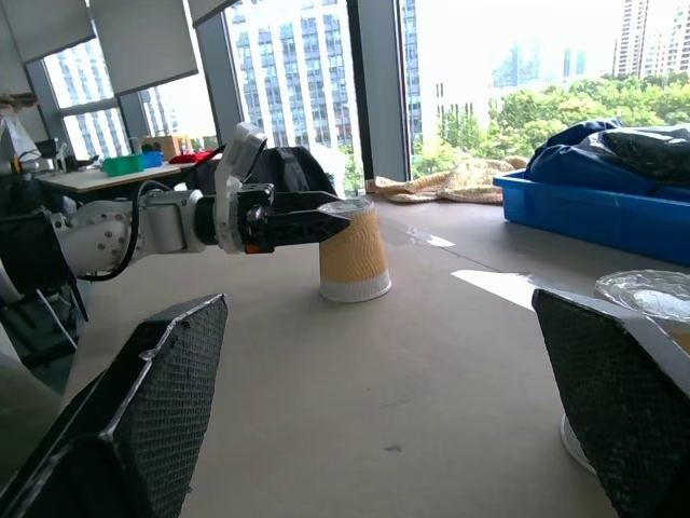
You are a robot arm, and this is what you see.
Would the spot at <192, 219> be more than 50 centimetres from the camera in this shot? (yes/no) No
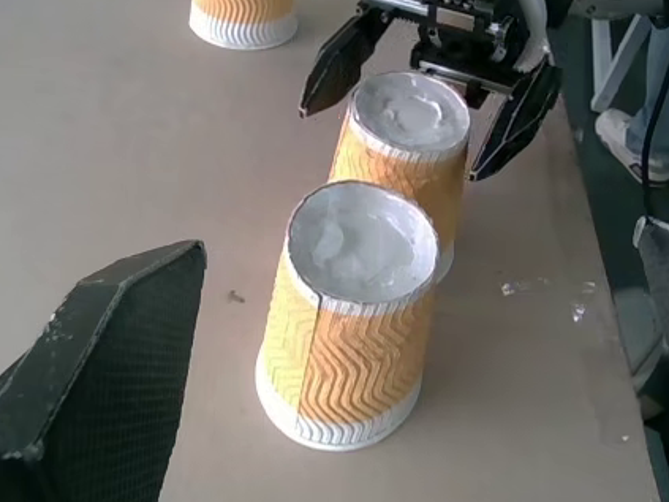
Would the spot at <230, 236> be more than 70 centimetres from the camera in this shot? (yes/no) No
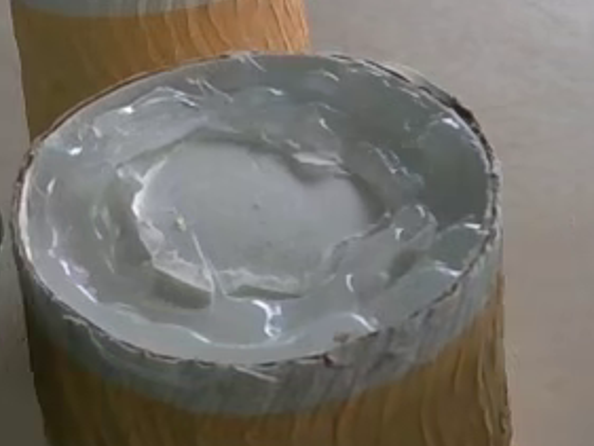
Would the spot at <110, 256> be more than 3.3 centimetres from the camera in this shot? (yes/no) Yes
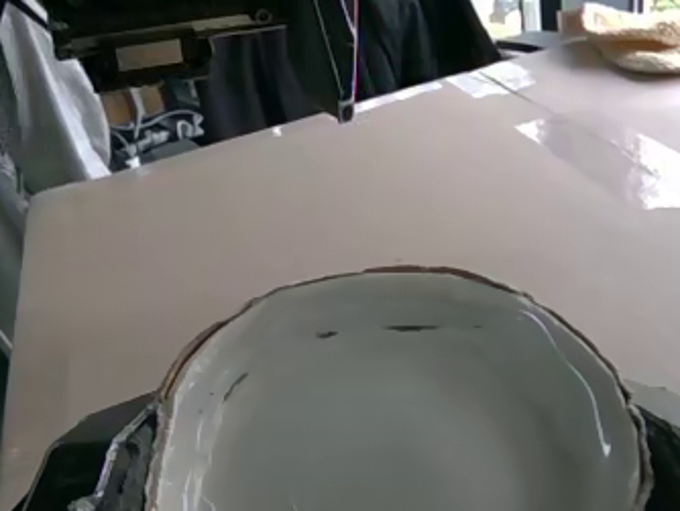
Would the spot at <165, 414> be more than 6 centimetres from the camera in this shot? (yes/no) Yes
